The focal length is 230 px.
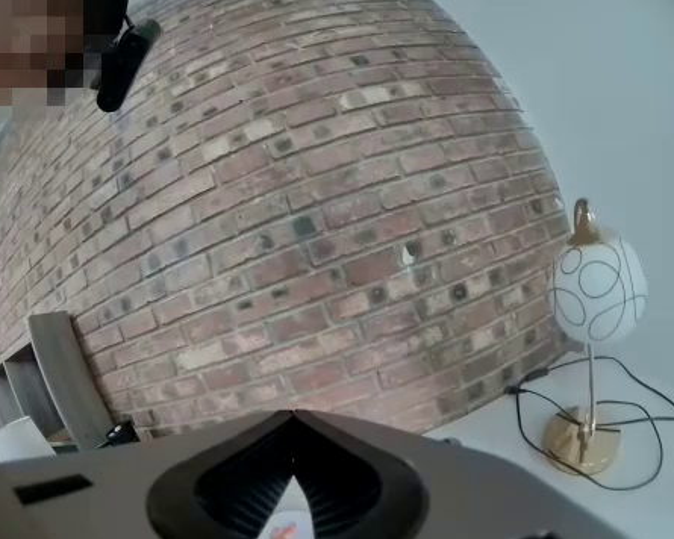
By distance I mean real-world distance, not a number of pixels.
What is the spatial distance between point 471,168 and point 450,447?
0.58 meters

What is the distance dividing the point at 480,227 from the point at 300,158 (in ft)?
1.34

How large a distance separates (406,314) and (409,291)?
4.6 centimetres

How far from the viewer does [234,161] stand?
1.427 ft

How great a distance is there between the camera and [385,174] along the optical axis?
466 mm

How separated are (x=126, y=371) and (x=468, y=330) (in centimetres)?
81.6

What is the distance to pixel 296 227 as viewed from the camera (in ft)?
1.45

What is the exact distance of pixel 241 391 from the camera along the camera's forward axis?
415mm

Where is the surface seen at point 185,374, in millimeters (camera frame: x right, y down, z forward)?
(-330, 230, 402)

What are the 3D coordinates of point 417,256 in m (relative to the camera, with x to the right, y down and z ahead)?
(0.161, -0.027, 0.466)

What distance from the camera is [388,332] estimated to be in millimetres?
454

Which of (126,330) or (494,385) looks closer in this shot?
(126,330)

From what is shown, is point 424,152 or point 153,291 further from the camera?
point 424,152

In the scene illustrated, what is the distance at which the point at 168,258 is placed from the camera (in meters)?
0.41

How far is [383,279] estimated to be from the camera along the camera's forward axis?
456 mm

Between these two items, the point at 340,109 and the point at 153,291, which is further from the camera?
the point at 340,109

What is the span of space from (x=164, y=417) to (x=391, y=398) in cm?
54.6

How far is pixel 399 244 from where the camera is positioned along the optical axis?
0.46 meters

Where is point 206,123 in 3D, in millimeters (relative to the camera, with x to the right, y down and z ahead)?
(-277, -344, 431)

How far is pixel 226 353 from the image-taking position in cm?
41.5

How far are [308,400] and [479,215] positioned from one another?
0.54 metres
